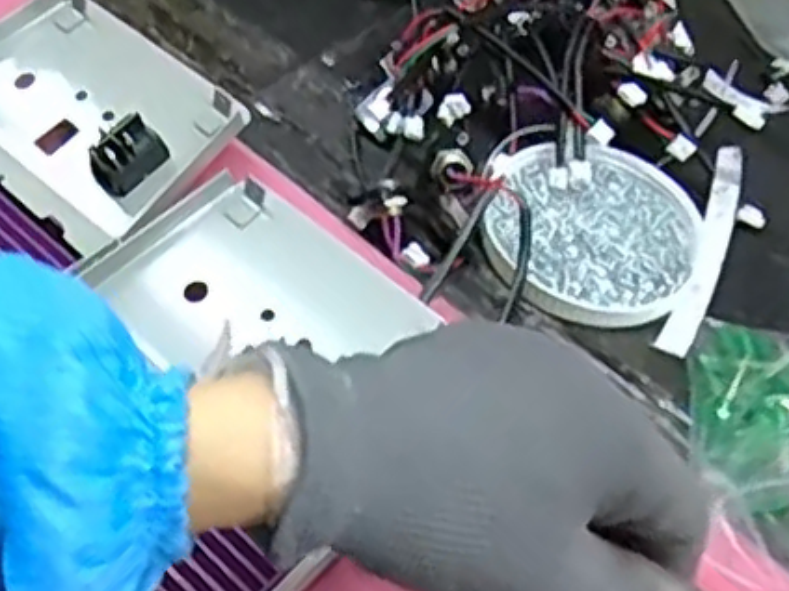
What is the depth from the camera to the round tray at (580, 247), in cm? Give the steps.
Edge pixels: (480, 233), (701, 233)
Real size across the view ≈ 10.1 cm
Apparent size = 701 - 480 = 221 px
Focal length ≈ 1040 px
Depth = focal length · real size / apparent size = 1040 · 10.1 / 221 = 47.5 cm
